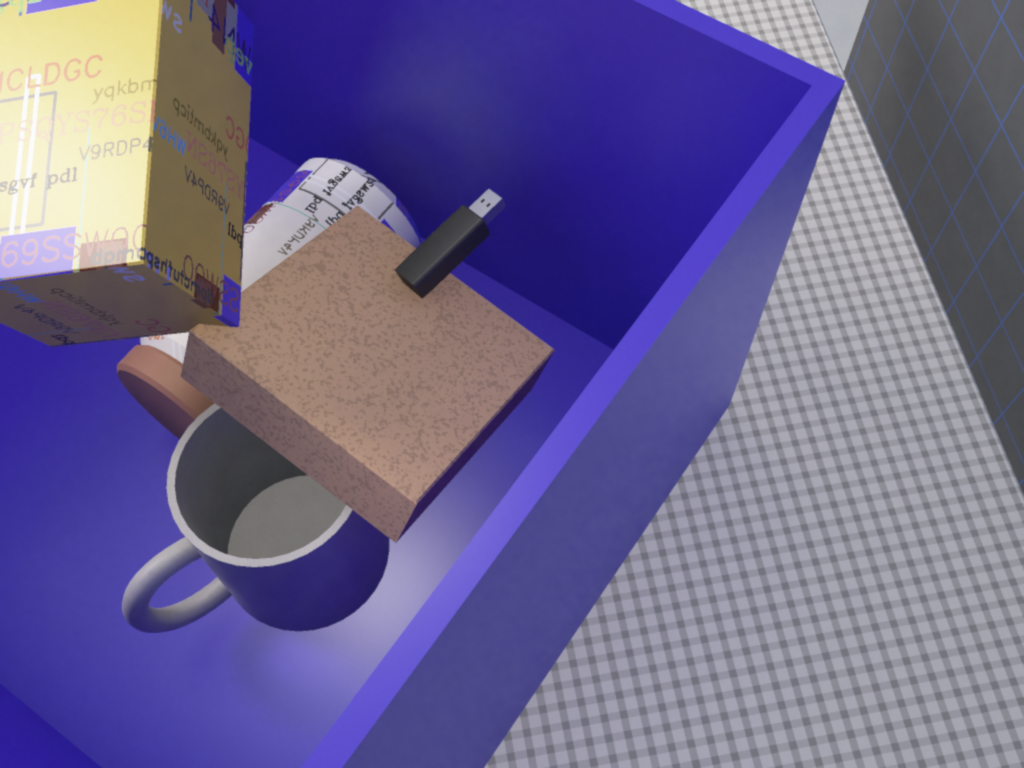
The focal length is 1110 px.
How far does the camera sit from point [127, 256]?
roughly 34.5 cm

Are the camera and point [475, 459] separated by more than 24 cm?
yes

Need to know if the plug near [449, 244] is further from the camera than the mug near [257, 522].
no

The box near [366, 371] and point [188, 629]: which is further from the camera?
point [188, 629]

